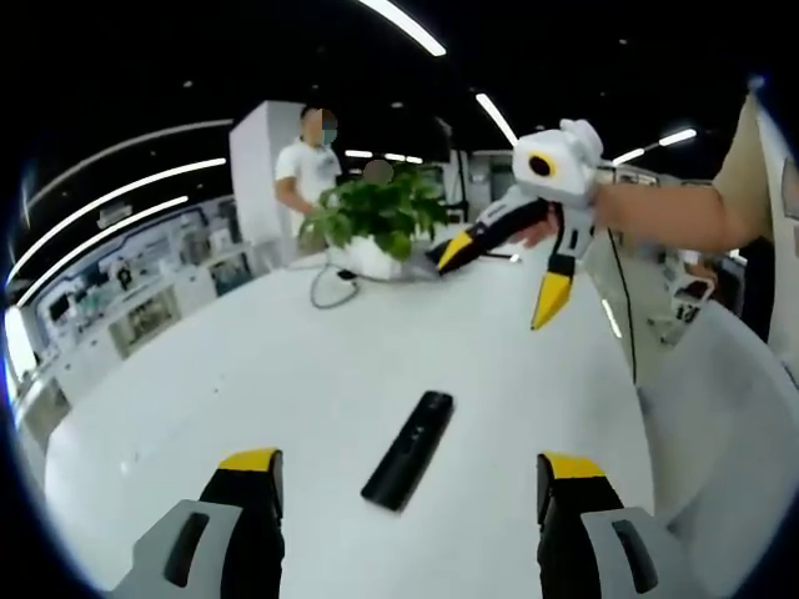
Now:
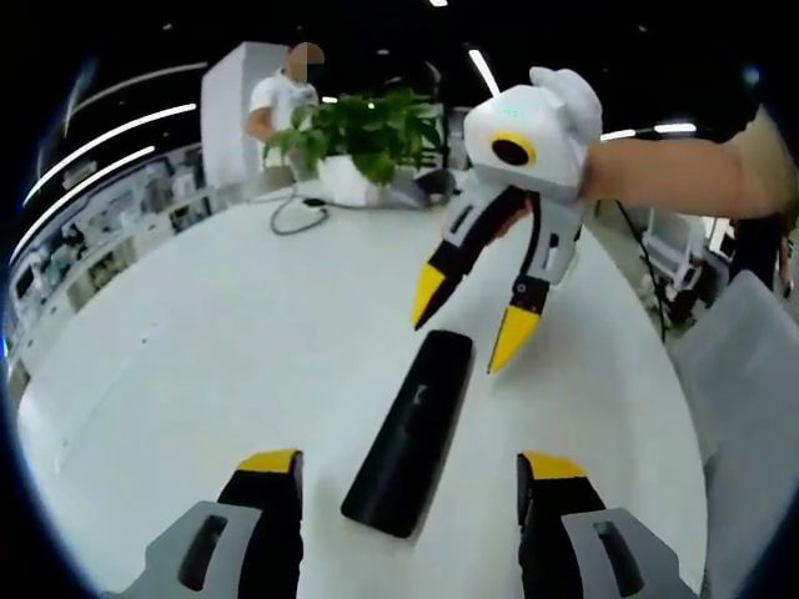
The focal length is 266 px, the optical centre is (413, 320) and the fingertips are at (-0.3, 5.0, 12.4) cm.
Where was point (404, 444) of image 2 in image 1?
[404, 460]
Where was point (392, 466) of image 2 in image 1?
[391, 469]
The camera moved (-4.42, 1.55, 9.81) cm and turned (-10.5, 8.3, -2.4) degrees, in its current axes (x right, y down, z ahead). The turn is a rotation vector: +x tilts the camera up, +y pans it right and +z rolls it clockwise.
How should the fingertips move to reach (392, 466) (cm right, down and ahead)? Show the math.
Same point in image 1: (391, 469)
Lens distortion: too large to triangulate
Estimated depth ≈ 13.4 cm
Right of the camera ≈ -1.2 cm
Down from the camera ≈ 8.3 cm
Offset = (right, down, depth) - fingertips = (-1.2, 8.3, 13.4) - (-0.3, 5.0, 12.4) = (-0.9, 3.3, 1.0) cm
Between the fingers? no
